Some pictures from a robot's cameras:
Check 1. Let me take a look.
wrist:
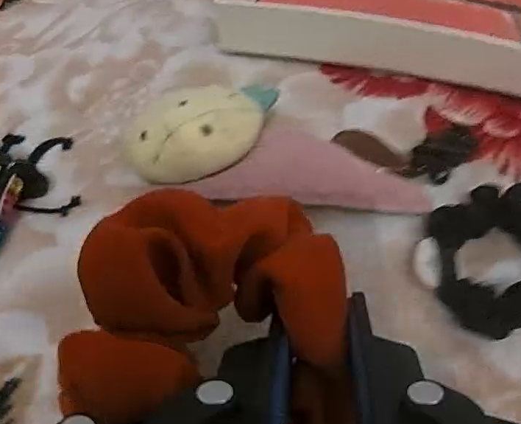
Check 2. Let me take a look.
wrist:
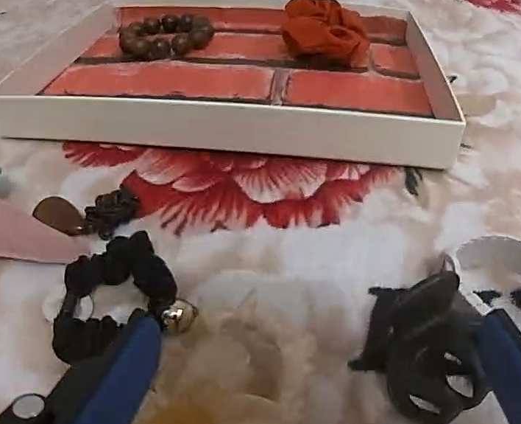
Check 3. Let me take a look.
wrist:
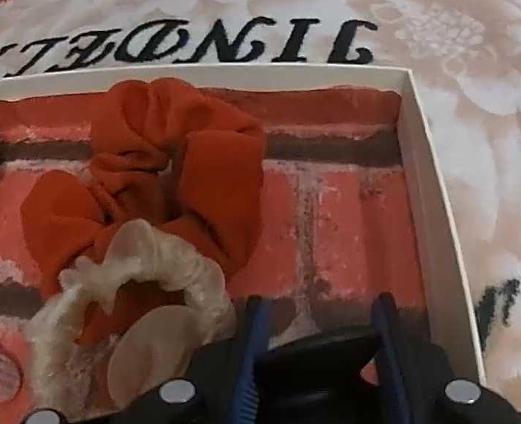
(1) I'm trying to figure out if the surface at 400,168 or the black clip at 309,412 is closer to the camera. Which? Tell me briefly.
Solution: The black clip at 309,412, I think.
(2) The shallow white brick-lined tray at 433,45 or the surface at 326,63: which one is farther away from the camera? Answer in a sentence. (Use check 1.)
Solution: The more distant is the surface at 326,63.
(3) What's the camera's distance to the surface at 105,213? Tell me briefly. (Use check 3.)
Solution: Depth: 5.6 inches.
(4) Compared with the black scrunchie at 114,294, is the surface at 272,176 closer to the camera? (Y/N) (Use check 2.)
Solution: N
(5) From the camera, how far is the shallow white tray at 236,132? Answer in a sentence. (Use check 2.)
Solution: It's 10.7 inches away.
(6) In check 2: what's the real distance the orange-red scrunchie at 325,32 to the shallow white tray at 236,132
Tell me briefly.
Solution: Straight line: 5.8 inches.
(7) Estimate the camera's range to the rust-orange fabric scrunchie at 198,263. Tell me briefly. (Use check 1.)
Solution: 4.4 inches or so.
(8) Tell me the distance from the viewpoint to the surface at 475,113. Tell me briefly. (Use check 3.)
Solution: Approximately 8.0 inches.
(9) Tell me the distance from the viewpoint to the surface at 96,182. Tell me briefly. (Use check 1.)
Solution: Close to 8.1 inches.
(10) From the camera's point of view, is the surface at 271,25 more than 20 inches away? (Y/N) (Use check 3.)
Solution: N
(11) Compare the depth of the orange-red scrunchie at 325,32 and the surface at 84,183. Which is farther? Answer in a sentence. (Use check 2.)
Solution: It would be the orange-red scrunchie at 325,32.
